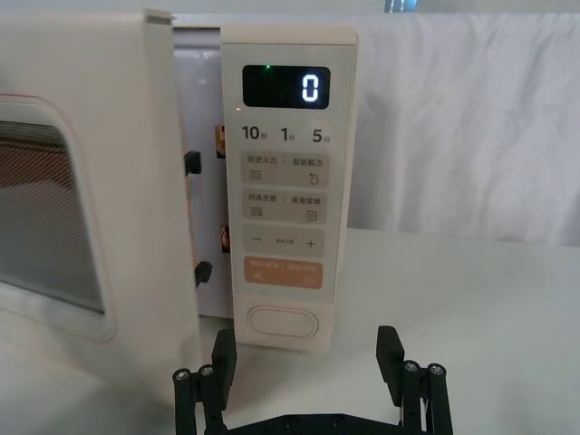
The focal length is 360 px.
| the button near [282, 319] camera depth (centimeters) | 28 |
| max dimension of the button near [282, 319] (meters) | 0.06 |
